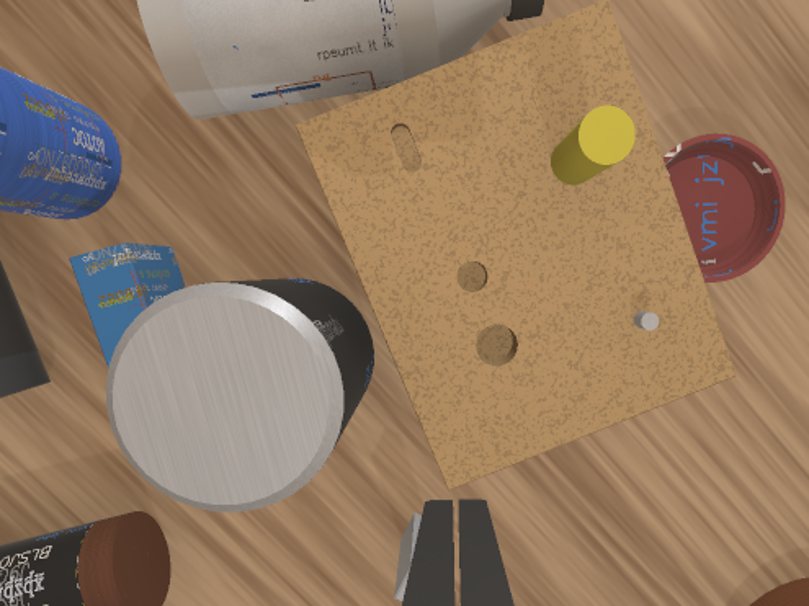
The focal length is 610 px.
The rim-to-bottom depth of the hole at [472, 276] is 1.0 centimeters.
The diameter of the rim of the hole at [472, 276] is 1.1 centimeters.
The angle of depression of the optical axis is 86 deg.
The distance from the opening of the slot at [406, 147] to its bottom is 0.5 centimeters.
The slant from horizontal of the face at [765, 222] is 68 deg.
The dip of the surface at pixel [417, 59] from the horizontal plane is 66 deg.
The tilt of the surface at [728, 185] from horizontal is 0 deg.
